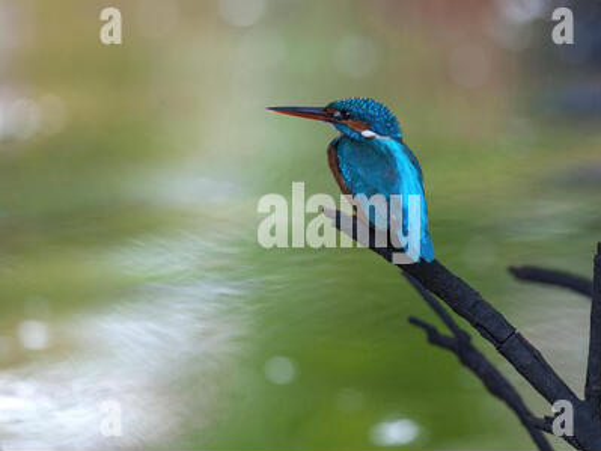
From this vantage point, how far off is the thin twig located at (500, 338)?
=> About 0.701 meters.
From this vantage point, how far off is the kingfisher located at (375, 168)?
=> About 0.795 meters.
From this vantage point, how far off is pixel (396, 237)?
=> About 0.733 meters.
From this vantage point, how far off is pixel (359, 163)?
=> About 0.800 meters.
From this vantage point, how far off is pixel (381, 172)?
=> About 0.793 meters.
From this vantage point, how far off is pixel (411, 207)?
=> About 0.772 meters.
